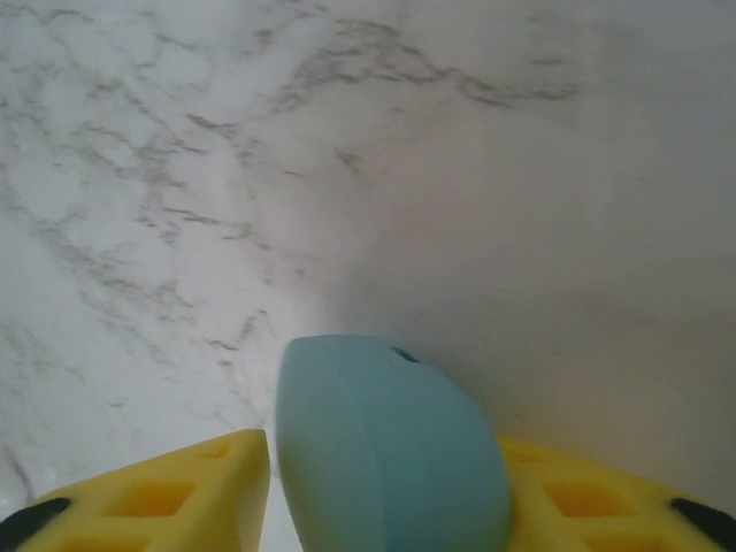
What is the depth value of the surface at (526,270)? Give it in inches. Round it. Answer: 3 in.
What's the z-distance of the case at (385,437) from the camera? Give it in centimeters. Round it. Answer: 7 cm.
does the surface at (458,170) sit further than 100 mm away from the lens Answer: No.
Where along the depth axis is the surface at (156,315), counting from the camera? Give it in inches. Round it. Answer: 7 in.
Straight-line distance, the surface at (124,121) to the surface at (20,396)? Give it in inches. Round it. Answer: 11 in.
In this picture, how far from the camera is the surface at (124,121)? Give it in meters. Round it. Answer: 0.15 m.
